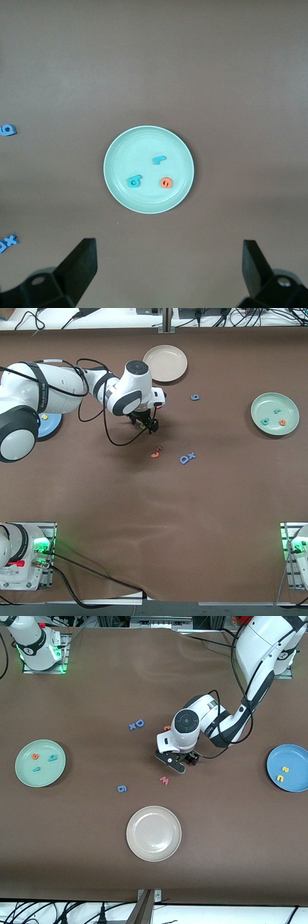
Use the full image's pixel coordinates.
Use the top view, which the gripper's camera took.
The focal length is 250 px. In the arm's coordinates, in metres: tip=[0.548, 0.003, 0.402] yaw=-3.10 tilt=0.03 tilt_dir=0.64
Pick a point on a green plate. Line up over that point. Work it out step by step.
Green plate: at (126, 164)
Spot straight below the gripper: (185, 158)
Gap right in the picture ≈ -0.135 m
Gap up in the picture ≈ -0.012 m
Picture right, in the arm's axes = (cos(yaw), sin(yaw)) = (cos(-3.10), sin(-3.10)) = (-0.999, -0.042)
Picture up, in the arm's axes = (-sin(yaw), cos(yaw)) = (0.042, -0.999)
Move = gap right · picture right + gap up · picture up = -0.135 · (-0.999, -0.042) + (-0.012) · (0.042, -0.999) = (0.134, 0.018) m
New position = tip + move = (0.548, 0.003) + (0.134, 0.018) = (0.682, 0.021) m
Length of the move = √(0.134² + 0.018²) = 0.135 m
Lined up before moving (within 0.02 m)? 0.135 ≥ 0.02, so no
